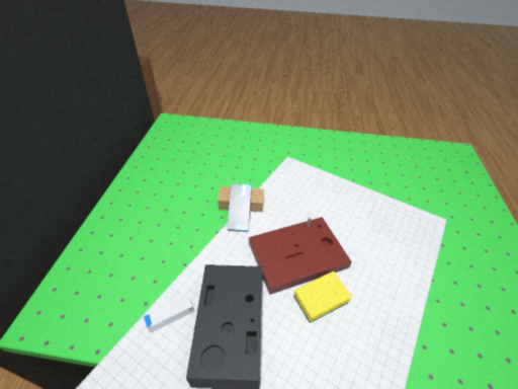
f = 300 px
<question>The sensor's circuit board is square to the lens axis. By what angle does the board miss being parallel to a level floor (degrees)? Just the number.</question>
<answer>44</answer>
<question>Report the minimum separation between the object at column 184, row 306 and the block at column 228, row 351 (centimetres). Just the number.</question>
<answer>1.5</answer>
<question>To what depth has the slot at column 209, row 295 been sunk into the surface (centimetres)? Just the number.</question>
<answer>1.6</answer>
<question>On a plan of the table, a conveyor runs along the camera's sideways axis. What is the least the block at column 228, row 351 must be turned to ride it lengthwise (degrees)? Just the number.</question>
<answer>89</answer>
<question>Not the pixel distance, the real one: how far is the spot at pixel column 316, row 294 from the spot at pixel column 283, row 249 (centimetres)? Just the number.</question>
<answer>10.8</answer>
